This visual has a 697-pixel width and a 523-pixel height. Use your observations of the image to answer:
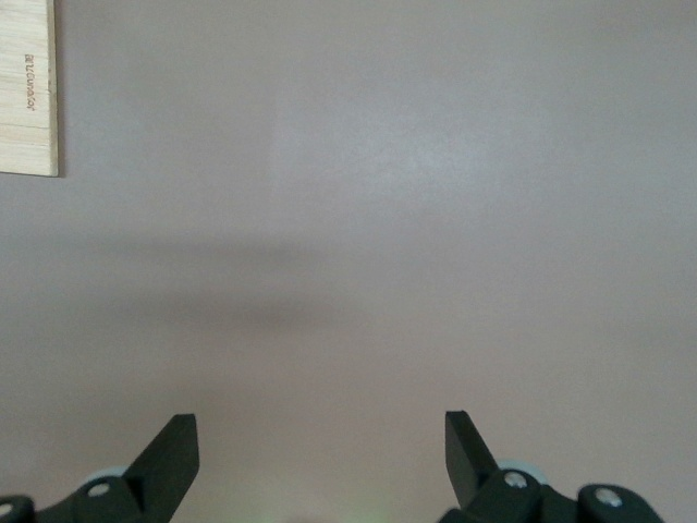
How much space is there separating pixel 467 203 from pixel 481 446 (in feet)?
1.737

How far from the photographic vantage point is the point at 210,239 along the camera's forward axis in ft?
2.013

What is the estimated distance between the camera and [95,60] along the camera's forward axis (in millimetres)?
567

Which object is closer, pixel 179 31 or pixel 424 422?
pixel 179 31

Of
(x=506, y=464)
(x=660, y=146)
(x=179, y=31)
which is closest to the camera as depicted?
(x=179, y=31)

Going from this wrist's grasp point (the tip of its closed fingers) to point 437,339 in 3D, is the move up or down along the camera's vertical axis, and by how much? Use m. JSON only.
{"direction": "down", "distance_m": 0.058}

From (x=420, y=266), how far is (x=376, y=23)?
0.343 meters

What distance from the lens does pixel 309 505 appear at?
69.4cm

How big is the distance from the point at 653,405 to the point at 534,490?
0.754 meters

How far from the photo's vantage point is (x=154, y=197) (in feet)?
1.972

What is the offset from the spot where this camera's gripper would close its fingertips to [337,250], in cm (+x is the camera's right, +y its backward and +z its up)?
(-1.0, -45.8, 7.9)

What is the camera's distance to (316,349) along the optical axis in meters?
0.647

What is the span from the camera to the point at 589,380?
669mm

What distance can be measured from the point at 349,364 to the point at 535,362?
0.293m

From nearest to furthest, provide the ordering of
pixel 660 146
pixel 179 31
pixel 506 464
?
pixel 179 31 → pixel 660 146 → pixel 506 464

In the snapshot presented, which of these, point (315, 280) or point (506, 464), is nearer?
point (315, 280)

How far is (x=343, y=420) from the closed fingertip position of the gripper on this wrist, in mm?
540

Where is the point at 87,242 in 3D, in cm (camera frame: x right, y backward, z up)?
(-38.4, -60.9, 3.0)

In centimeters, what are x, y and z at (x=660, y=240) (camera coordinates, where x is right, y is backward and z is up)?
(46.8, -63.2, 3.5)

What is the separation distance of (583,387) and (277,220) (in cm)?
54.9

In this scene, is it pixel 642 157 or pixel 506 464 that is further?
pixel 506 464

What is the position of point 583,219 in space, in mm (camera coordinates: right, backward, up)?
(346, -623, 65)

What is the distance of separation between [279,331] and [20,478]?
485 mm

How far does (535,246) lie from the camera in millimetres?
629

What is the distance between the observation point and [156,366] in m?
0.645

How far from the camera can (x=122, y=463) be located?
26.42 inches

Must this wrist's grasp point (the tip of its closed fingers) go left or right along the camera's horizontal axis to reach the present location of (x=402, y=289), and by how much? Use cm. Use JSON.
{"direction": "right", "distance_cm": 8.8}
